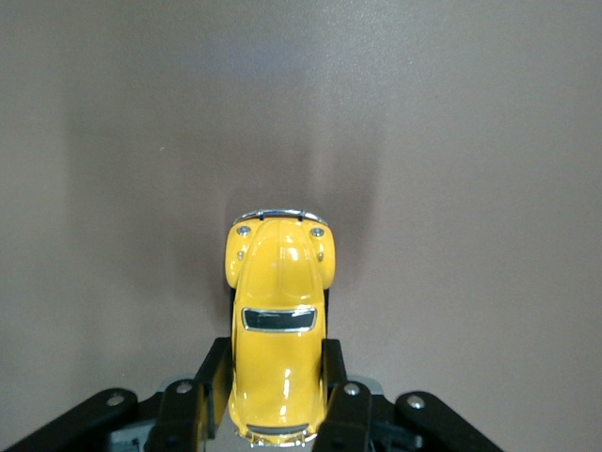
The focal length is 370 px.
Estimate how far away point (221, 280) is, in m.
0.169
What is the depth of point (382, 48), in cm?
15.8
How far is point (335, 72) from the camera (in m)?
0.158
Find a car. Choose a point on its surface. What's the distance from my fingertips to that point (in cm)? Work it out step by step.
Where the fingertips would meet: pixel (279, 360), depth: about 16.4 cm
Car: pixel (280, 258), depth: about 14.3 cm
Ahead = object depth - fingertip depth = 14.3 - 16.4 = -2.1 cm
Right of the fingertips: about 0.2 cm
Down from the fingertips: about -4.8 cm
Straight-line distance = sqrt(ahead^2 + right^2 + down^2) = sqrt((-2.1)^2 + 0.2^2 + (-4.8)^2) = 5.2 cm
